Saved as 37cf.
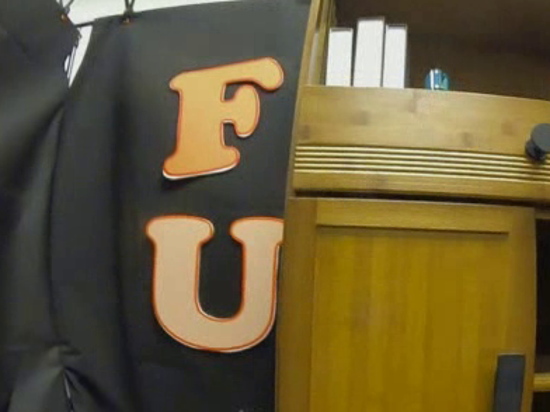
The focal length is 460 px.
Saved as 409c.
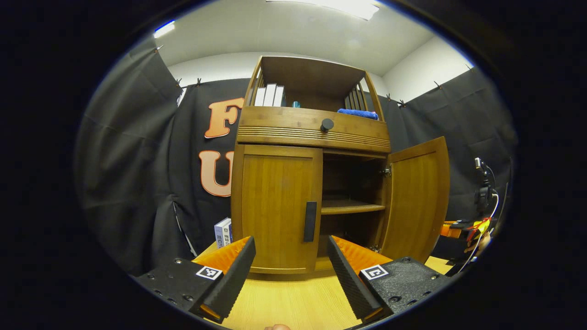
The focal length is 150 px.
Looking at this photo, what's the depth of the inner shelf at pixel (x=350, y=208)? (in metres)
0.473 m
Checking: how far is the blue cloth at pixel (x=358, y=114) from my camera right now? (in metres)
0.520 m
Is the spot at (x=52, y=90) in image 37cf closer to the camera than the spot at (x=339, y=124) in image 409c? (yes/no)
no
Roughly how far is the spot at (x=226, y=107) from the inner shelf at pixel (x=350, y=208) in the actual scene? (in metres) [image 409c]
0.998 m
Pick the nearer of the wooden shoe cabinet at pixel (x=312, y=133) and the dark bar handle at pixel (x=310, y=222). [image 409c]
the dark bar handle
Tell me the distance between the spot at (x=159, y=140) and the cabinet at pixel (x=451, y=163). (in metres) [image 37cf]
0.746 m
